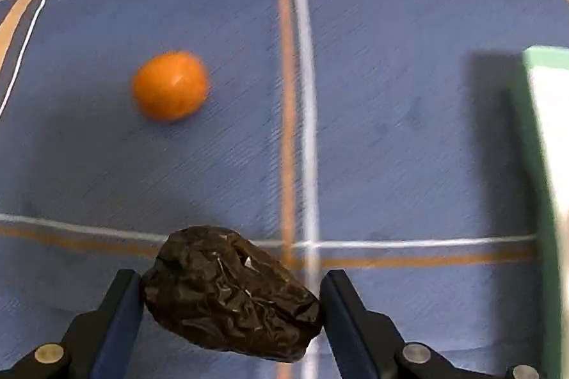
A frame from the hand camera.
Question: If the fingers spread to 21 millimeters, is the loose orange @ 170,85 too wide for them? Return a boolean.
Answer: true

Question: As seen in the frame, should the dark wrinkled fruit @ 233,293 be carried up or down to reach the loose orange @ 170,85?
Answer: up

Question: If the gripper picked up the dark wrinkled fruit @ 233,293, would it bring it closer to the camera or farther from the camera to place it at the loose orange @ 170,85?
Answer: farther

Question: Holding the camera still, in which sideways direction must the loose orange @ 170,85 be moved to be centred in the image?
Answer: right

